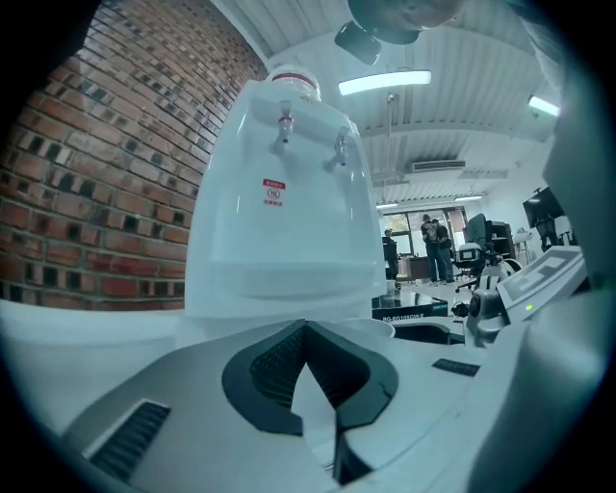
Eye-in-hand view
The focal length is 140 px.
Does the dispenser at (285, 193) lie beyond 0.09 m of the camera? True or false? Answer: true
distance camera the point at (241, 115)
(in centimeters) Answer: about 17.7 cm
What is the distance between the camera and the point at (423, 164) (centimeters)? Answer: about 250.2 cm
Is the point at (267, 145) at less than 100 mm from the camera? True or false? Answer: false
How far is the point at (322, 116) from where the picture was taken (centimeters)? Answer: about 26.0 cm
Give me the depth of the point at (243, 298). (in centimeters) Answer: about 14.0 cm
